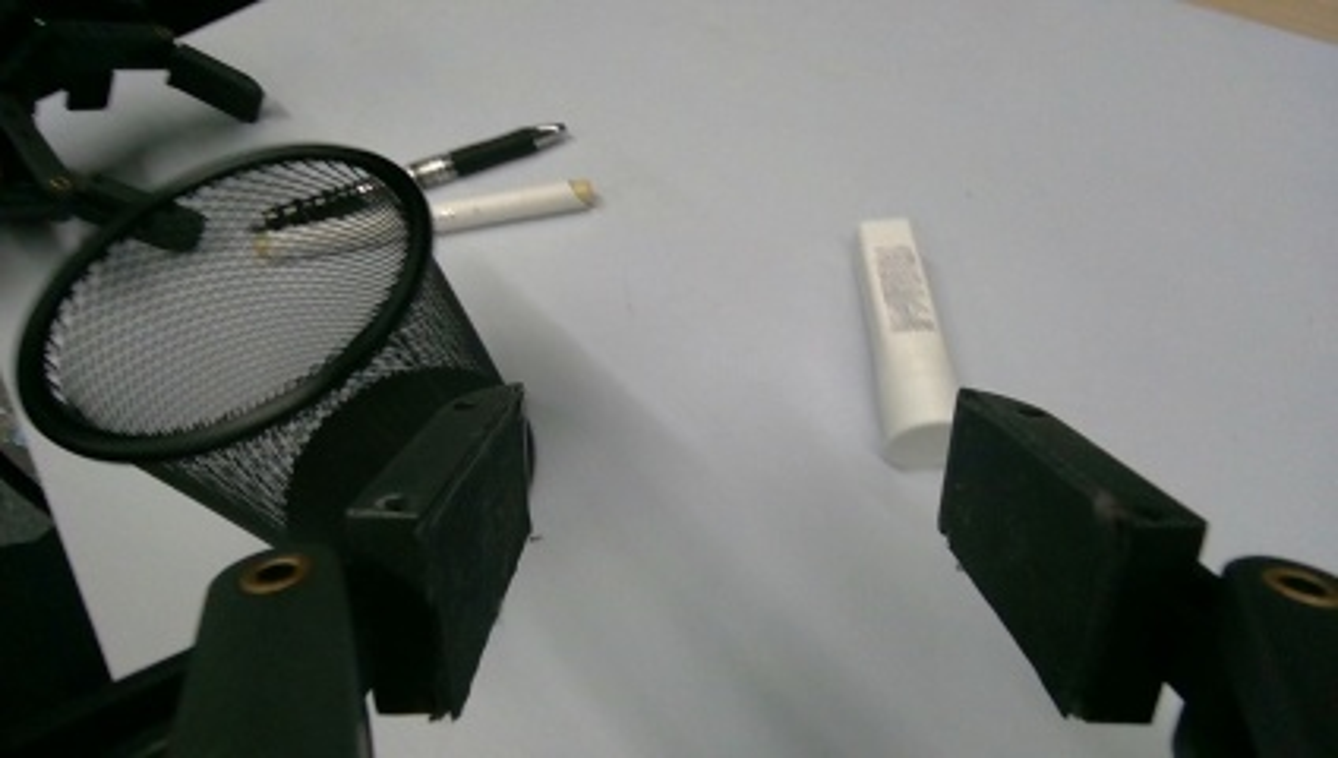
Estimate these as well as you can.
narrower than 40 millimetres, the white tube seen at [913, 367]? Yes
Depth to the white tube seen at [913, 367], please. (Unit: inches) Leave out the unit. 8.0
